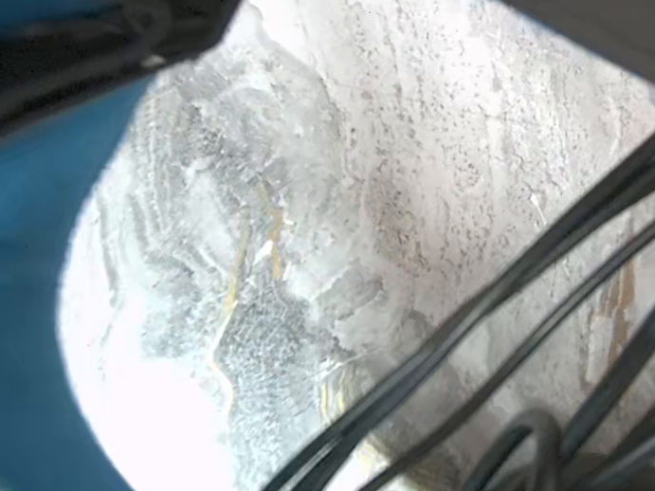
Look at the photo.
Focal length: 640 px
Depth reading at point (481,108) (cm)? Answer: Around 19.9 cm
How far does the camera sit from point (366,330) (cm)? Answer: Around 20.8 cm
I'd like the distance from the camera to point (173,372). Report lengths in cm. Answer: Around 22.5 cm
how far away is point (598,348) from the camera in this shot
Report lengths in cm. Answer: Around 18.6 cm
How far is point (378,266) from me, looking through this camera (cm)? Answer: Around 20.7 cm
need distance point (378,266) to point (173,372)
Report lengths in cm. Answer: Around 7.1 cm
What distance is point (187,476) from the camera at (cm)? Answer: Around 22.2 cm
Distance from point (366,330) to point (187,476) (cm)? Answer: Around 6.8 cm
